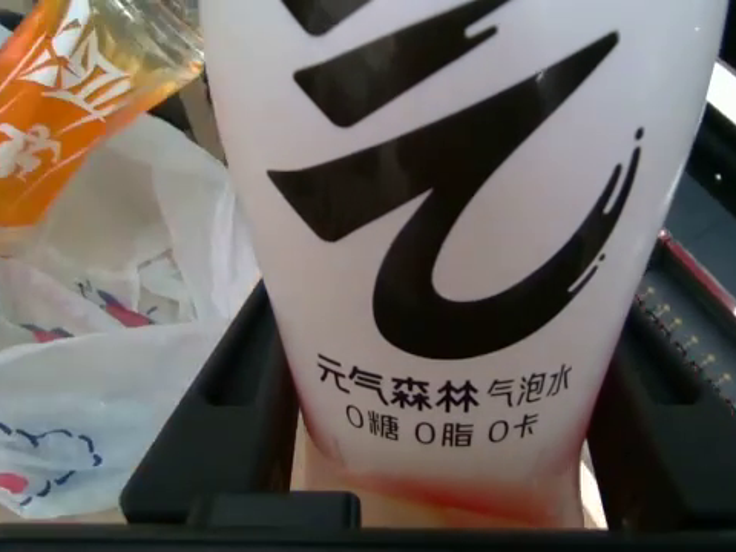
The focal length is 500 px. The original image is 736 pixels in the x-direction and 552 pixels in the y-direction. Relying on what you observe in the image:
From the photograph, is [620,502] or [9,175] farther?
[9,175]

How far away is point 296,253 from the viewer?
6.8 centimetres

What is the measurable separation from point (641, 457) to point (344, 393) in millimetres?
45

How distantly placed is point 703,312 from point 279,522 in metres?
2.218

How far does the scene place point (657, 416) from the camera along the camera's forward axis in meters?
0.073

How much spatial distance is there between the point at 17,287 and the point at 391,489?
275 mm

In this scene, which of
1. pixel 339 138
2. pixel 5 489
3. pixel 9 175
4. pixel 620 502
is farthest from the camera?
pixel 9 175

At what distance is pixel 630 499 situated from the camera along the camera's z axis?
7.7 cm

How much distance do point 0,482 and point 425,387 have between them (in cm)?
20.9

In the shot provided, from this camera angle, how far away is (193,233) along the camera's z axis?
419 mm

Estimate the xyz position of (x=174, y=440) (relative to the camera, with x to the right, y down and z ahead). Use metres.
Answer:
(-0.028, 0.024, 0.075)

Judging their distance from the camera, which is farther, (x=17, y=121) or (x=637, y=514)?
(x=17, y=121)

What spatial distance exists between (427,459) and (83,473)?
0.678ft

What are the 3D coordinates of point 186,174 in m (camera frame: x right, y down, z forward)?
(-0.145, -0.081, 0.414)

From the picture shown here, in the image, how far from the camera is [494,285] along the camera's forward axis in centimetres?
6.3

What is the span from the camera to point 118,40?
0.233 meters

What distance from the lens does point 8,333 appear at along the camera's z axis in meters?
0.261

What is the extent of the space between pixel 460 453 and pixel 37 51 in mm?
259

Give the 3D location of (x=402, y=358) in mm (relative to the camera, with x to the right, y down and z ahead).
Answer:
(5, 11, 71)

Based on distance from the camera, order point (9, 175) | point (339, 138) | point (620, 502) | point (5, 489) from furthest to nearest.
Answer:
point (9, 175), point (5, 489), point (620, 502), point (339, 138)

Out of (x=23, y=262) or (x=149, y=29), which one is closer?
(x=149, y=29)

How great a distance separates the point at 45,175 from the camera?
0.273 metres

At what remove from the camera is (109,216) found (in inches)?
14.79
